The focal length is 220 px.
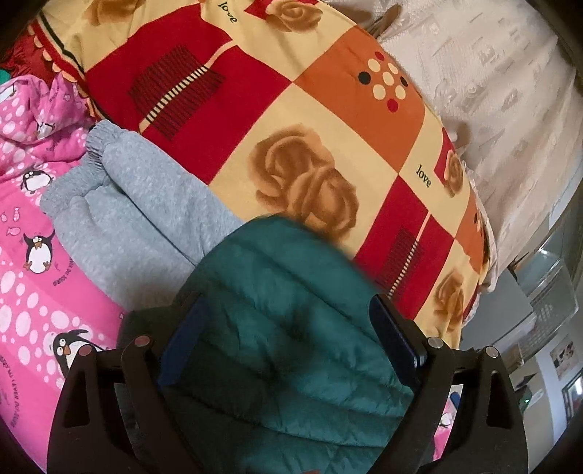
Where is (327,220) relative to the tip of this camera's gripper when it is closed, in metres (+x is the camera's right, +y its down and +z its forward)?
(0.063, -0.066, 0.233)

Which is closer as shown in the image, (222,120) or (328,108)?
(222,120)

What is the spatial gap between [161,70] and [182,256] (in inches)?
10.78

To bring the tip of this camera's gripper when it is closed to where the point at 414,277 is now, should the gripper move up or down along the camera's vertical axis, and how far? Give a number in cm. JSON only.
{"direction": "down", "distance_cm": 5.4}

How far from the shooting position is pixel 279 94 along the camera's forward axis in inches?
12.27

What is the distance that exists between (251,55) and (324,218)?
312 millimetres

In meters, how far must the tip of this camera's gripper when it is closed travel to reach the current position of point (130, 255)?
0.16

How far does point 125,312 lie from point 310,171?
1.035ft

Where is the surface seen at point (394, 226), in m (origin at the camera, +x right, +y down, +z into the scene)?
(0.211, -0.026, 0.414)

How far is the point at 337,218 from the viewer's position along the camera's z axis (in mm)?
369

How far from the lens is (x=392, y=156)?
1.261ft

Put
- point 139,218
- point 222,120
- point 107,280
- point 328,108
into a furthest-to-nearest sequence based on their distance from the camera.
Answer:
1. point 328,108
2. point 222,120
3. point 139,218
4. point 107,280

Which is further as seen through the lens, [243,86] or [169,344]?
[243,86]

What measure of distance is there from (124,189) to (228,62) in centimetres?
25.7

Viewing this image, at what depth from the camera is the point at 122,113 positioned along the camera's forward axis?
21.0 centimetres

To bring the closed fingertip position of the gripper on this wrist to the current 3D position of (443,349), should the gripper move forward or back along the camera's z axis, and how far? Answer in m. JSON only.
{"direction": "back", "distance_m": 0.067}

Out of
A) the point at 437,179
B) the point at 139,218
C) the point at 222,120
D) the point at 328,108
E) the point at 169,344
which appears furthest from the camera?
the point at 437,179

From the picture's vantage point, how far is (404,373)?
6.9cm

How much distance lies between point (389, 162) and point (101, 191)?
464mm

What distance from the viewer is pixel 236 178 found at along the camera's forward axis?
12.29 inches

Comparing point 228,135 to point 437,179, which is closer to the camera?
point 228,135

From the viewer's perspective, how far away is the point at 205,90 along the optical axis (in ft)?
0.89

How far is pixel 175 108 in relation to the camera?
253 mm

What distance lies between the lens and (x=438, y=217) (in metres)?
0.45

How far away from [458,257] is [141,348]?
68.3 centimetres

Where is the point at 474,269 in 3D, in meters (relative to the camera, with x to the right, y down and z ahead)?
(0.594, 0.095, 0.534)

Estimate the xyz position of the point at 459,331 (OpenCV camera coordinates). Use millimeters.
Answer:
(520, 281, 496)
